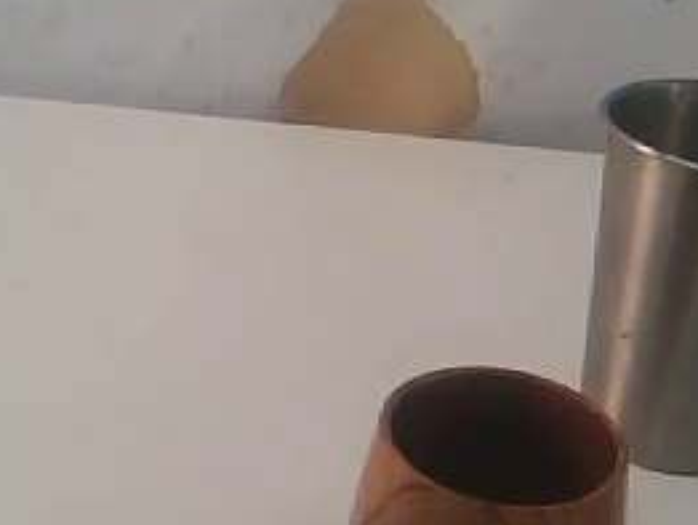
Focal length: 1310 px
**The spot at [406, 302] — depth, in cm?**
Roughly 57.5 cm.

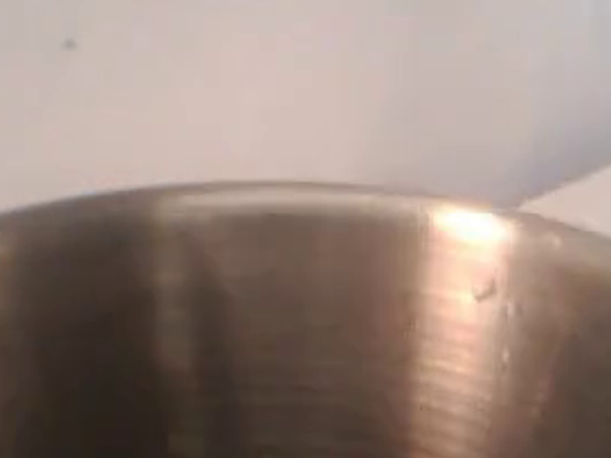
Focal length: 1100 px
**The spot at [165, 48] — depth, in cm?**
Roughly 48.2 cm.

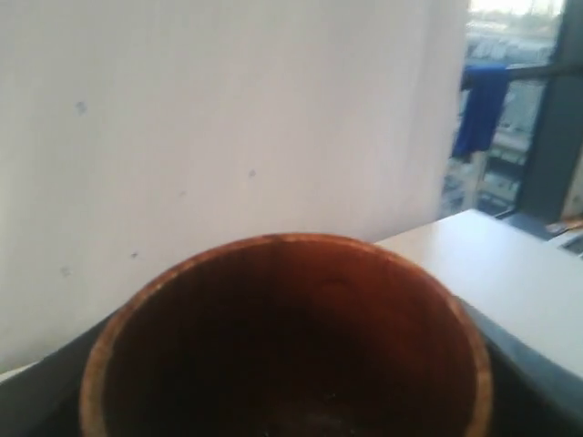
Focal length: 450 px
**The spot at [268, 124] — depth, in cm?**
Roughly 57.1 cm.

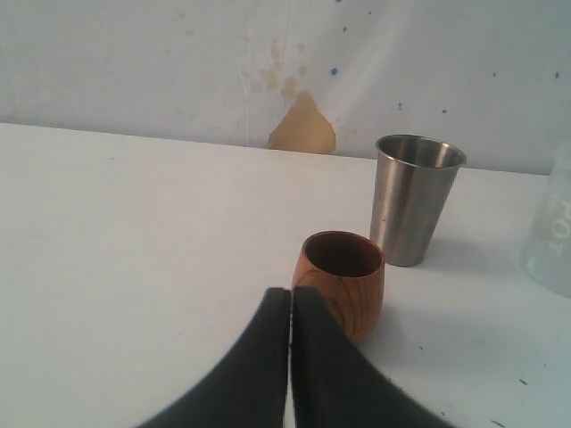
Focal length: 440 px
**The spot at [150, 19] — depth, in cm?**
Roughly 66.5 cm.

